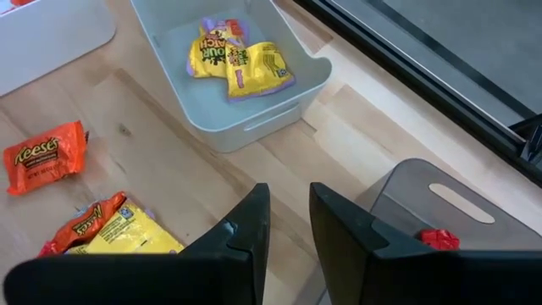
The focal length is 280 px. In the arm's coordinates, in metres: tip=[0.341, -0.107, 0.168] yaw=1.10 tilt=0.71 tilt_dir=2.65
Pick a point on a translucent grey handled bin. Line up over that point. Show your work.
Translucent grey handled bin: pixel (234, 131)
Going straight down, the gripper lands at: (277, 231)
Offset right in the image ≈ -0.039 m
Offset up in the image ≈ 0.078 m
Image right, in the arm's axes = (cos(yaw), sin(yaw)) = (cos(1.10), sin(1.10)) = (0.454, 0.891)
Image up, in the arm's axes = (-sin(yaw), cos(yaw)) = (-0.891, 0.454)
Move = offset right · image right + offset up · image up = -0.039 · (0.454, 0.891) + 0.078 · (-0.891, 0.454) = (-0.087, 0.001) m
Goal = tip + move = (0.341, -0.107) + (-0.087, 0.001) = (0.254, -0.106) m
Distance to move = √((-0.087)² + 0.001²) = 0.087 m
Lined up before moving (within 0.02 m)? 0.087 ≥ 0.02, so no
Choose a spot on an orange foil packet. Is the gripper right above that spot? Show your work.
Orange foil packet: pixel (46, 158)
Going straight down, the gripper lands at: (277, 231)
Offset right in the image ≈ -0.224 m
Offset up in the image ≈ 0.065 m
Image right, in the arm's axes = (cos(yaw), sin(yaw)) = (cos(1.10), sin(1.10)) = (0.454, 0.891)
Image up, in the arm's axes = (-sin(yaw), cos(yaw)) = (-0.891, 0.454)
Move = offset right · image right + offset up · image up = -0.224 · (0.454, 0.891) + 0.065 · (-0.891, 0.454) = (-0.160, -0.170) m
Goal = tip + move = (0.341, -0.107) + (-0.160, -0.170) = (0.181, -0.277) m
Distance to move = √((-0.160)² + (-0.170)²) = 0.233 m
Lined up (within 0.02 m)? 0.233 ≥ 0.02, so no
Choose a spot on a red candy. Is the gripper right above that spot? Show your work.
Red candy: pixel (437, 238)
Going straight down, the gripper lands at: (277, 231)
Offset right in the image ≈ 0.156 m
Offset up in the image ≈ -0.007 m
Image right, in the arm's axes = (cos(yaw), sin(yaw)) = (cos(1.10), sin(1.10)) = (0.454, 0.891)
Image up, in the arm's axes = (-sin(yaw), cos(yaw)) = (-0.891, 0.454)
Move = offset right · image right + offset up · image up = 0.156 · (0.454, 0.891) + (-0.007) · (-0.891, 0.454) = (0.077, 0.136) m
Goal = tip + move = (0.341, -0.107) + (0.077, 0.136) = (0.418, 0.029) m
Distance to move = √(0.077² + 0.136²) = 0.156 m
Lined up (within 0.02 m)? 0.156 ≥ 0.02, so no
